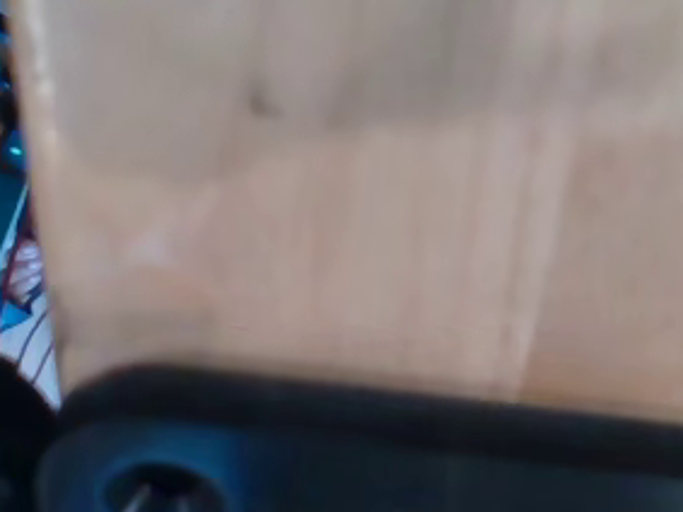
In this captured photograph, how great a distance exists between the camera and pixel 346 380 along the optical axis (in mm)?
135

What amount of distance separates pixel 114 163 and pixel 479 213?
0.030 m

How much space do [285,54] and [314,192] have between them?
1.4cm

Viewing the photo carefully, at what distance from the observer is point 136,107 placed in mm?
116

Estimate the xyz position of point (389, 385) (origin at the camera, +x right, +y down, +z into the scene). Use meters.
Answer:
(0.004, 0.012, 0.135)

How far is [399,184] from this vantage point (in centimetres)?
11.9

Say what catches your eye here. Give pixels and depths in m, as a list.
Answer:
- black base plate (568, 479): 0.134 m
- wooden board (520, 68): 0.110 m

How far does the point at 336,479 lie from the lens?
0.137 metres

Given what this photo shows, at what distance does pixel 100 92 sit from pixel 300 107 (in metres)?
0.016

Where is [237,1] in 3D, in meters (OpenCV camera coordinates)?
(-0.008, -0.019, 0.108)

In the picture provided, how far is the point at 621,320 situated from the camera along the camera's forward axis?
127 mm

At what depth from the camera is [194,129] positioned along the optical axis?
11.7 centimetres

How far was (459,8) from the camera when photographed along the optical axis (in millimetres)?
107

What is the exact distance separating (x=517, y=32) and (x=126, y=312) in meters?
0.046

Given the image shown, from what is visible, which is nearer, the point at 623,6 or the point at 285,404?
the point at 623,6

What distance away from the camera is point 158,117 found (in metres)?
0.117
